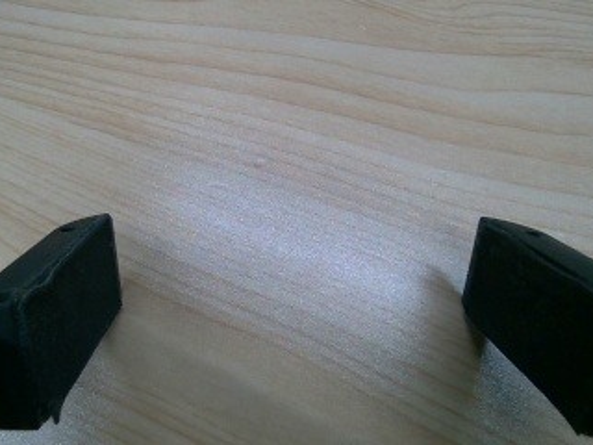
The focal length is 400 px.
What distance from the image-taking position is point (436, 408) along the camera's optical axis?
3.75 inches

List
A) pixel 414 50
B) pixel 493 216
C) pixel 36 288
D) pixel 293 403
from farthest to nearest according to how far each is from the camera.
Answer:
pixel 414 50
pixel 493 216
pixel 293 403
pixel 36 288

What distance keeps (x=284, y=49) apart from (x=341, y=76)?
0.074ft

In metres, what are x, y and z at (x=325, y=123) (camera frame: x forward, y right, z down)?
(0.127, 0.009, -0.031)

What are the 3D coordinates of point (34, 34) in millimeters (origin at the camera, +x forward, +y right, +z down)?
(133, -93, -67)

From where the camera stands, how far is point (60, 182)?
0.110 metres

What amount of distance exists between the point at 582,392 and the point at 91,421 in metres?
0.095

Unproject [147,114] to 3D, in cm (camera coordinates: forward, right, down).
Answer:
(12.3, -4.7, -3.4)

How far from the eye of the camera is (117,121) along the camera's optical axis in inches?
4.75

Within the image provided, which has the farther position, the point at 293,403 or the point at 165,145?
the point at 165,145

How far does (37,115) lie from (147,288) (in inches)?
2.72

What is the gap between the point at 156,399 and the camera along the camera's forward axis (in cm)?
9.0

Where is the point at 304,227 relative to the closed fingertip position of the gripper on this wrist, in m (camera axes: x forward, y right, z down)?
(-0.001, 0.004, -0.005)

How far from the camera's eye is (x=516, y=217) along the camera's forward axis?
0.118 m

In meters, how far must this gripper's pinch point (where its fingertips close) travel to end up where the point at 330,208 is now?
0.016

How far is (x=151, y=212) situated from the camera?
0.109 metres

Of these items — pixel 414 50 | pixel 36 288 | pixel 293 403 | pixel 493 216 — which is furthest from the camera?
pixel 414 50

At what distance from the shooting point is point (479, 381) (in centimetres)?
9.9

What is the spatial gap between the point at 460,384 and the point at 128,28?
15.0 centimetres

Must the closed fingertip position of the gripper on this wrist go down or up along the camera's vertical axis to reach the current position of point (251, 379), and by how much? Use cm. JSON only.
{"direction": "down", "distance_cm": 3.0}

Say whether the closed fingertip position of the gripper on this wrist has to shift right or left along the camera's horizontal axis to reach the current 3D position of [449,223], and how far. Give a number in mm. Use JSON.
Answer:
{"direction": "right", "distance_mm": 44}

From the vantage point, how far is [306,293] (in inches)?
4.08

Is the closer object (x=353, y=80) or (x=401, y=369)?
(x=401, y=369)

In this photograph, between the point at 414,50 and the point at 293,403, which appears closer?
the point at 293,403

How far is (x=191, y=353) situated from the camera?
0.310ft

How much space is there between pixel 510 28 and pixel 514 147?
0.174 ft
